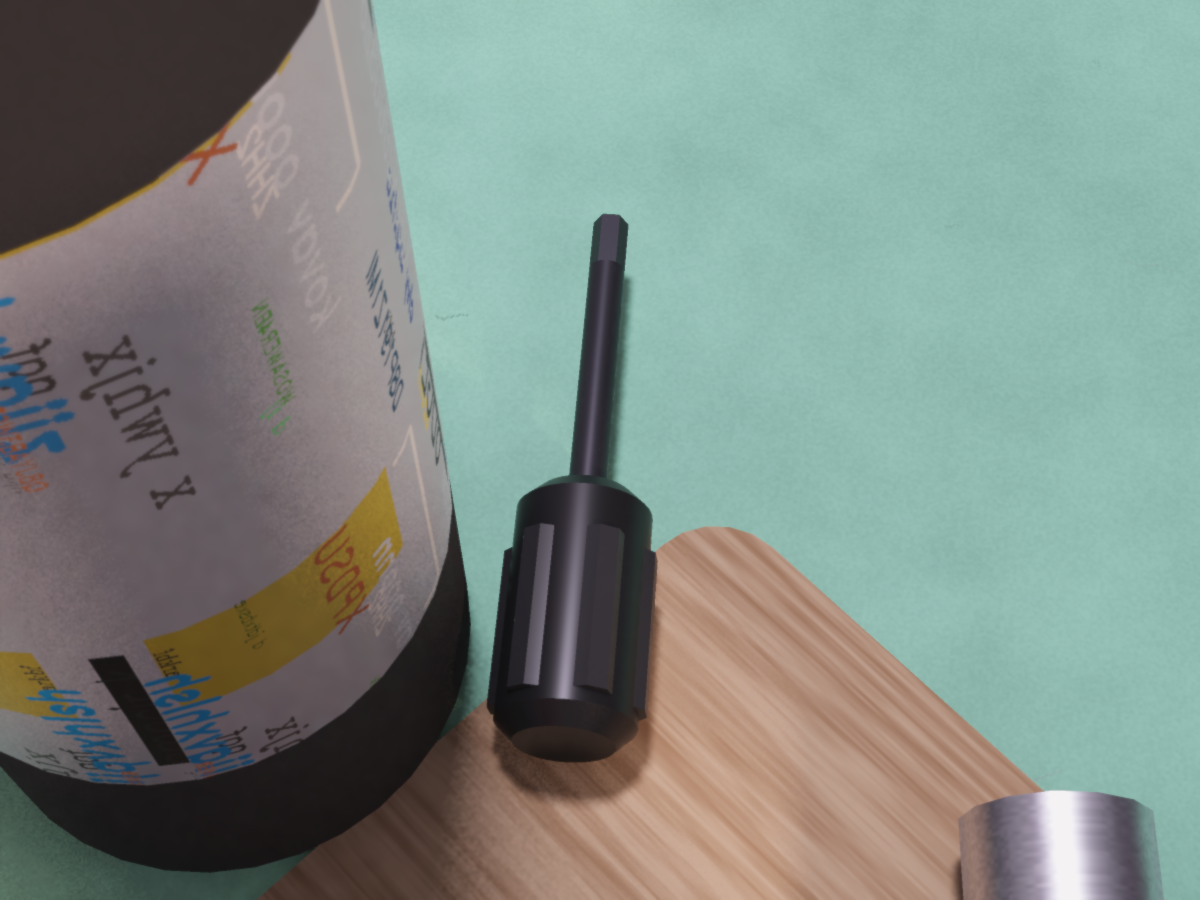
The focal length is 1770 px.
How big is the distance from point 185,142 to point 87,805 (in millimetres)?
130

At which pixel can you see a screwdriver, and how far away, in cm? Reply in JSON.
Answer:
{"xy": [579, 569], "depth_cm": 25.7}

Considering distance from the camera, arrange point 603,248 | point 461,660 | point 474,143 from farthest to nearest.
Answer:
1. point 474,143
2. point 603,248
3. point 461,660

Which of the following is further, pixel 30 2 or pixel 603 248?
pixel 603 248

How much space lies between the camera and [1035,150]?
324 millimetres

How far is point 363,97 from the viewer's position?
0.515ft

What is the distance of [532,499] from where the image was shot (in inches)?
10.49

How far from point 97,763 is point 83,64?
120mm

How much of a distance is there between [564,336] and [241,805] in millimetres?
105

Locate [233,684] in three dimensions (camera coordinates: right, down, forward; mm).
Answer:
(-42, 27, 203)

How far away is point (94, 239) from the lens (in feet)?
0.433

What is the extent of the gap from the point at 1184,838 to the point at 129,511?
0.559 ft

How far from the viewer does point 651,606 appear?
26.2 cm

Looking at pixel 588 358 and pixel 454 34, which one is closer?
pixel 588 358

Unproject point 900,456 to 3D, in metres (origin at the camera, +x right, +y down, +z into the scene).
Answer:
(0.050, 0.001, 0.293)

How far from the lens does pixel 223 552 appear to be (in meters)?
0.178

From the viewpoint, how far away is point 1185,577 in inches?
11.09

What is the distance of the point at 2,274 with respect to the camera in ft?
0.426
